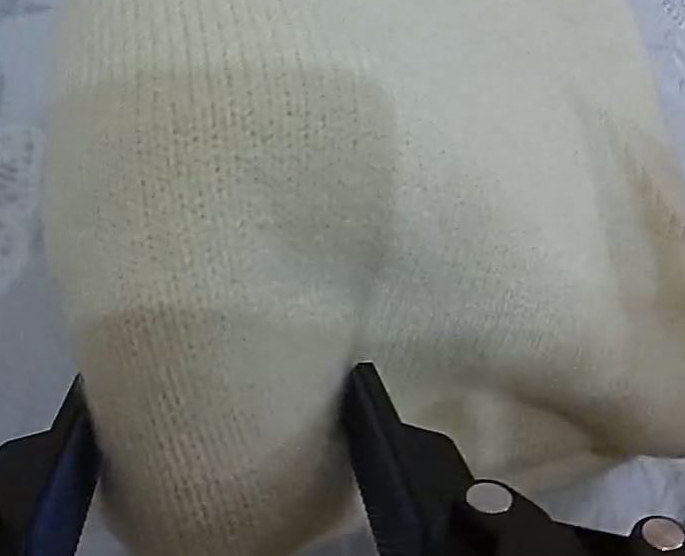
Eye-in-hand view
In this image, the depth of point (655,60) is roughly 40.5 cm.
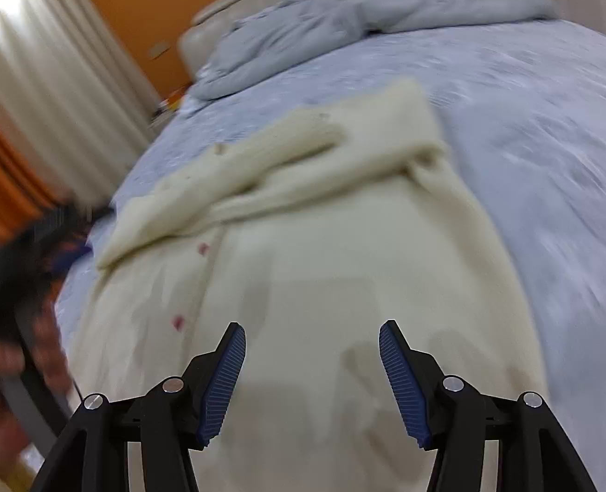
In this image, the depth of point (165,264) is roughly 30.8 cm.
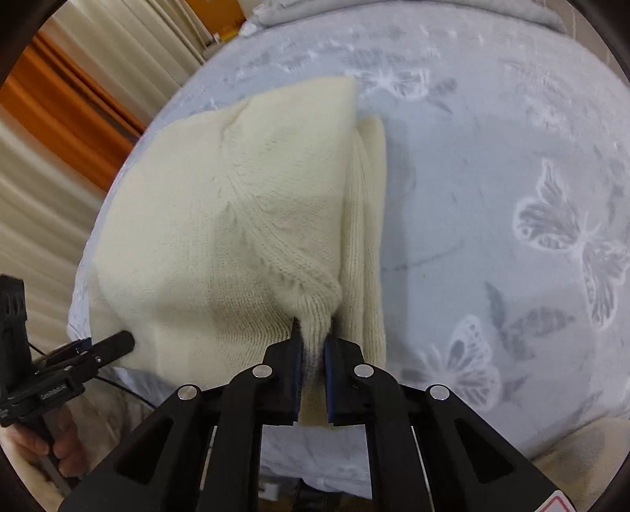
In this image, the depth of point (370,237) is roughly 14.1 cm.
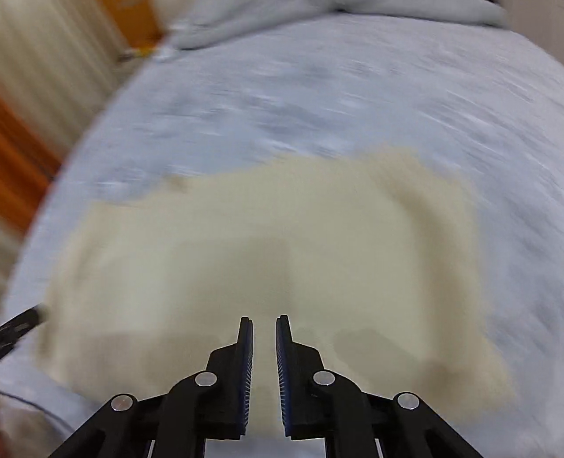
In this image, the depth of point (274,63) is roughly 54.1 cm.
